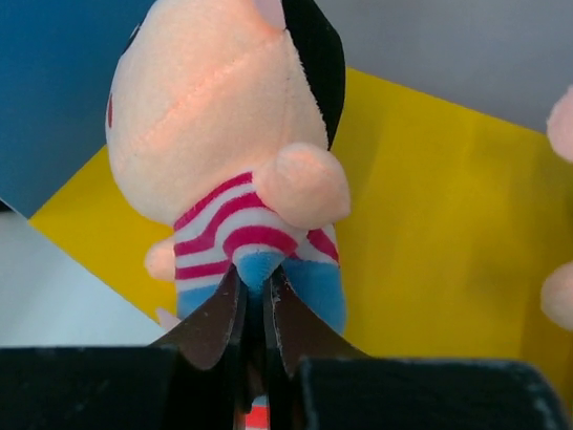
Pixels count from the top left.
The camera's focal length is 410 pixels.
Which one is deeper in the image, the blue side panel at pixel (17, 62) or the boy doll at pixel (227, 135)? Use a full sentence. Of the boy doll at pixel (227, 135) and the blue side panel at pixel (17, 62), the one farther from the camera is the blue side panel.
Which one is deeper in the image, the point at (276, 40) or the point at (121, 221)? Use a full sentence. Of the point at (121, 221) and the point at (276, 40), the one farther from the camera is the point at (121, 221).
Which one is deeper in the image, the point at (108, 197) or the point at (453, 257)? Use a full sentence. Of the point at (453, 257) and the point at (108, 197), the one farther from the camera is the point at (108, 197).
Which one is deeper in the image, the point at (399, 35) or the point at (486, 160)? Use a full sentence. Of the point at (486, 160) and the point at (399, 35), the one farther from the camera is the point at (399, 35).
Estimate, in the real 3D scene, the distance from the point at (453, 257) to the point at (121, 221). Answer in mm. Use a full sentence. The segment joining the point at (453, 257) and the point at (121, 221) has a length of 178 mm.
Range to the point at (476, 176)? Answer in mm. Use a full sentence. The point at (476, 176) has a depth from the camera of 222 mm.
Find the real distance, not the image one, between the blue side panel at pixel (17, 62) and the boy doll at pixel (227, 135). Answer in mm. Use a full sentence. The boy doll at pixel (227, 135) lies at a distance from the blue side panel at pixel (17, 62) of about 138 mm.
